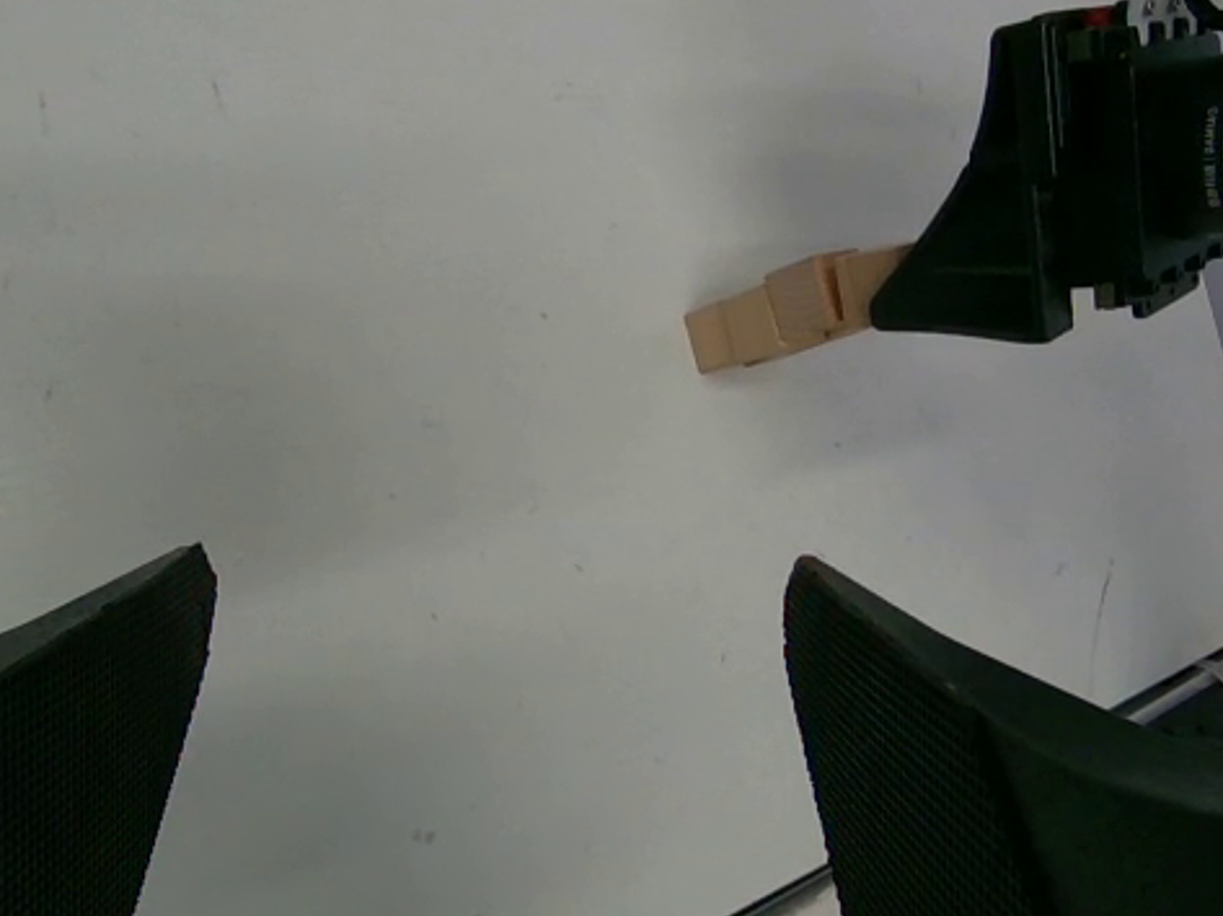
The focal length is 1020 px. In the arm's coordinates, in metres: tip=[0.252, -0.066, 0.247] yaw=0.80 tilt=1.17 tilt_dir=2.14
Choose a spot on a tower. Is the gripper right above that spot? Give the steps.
Tower: pixel (769, 311)
Going straight down, the gripper lands at: (180, 629)
Gap right in the image ≈ 0.226 m
Gap up in the image ≈ 0.144 m
Image right, in the arm's axes = (cos(yaw), sin(yaw)) = (cos(0.80), sin(0.80)) = (0.697, 0.717)
Image up, in the arm's axes = (-sin(yaw), cos(yaw)) = (-0.717, 0.697)
Move = gap right · image right + gap up · image up = 0.226 · (0.697, 0.717) + 0.144 · (-0.717, 0.697) = (0.054, 0.262) m
Goal = tip + move = (0.252, -0.066) + (0.054, 0.262) = (0.306, 0.196) m
Length of the move = √(0.054² + 0.262²) = 0.268 m
Lined up (within 0.02 m)? 0.268 ≥ 0.02, so no
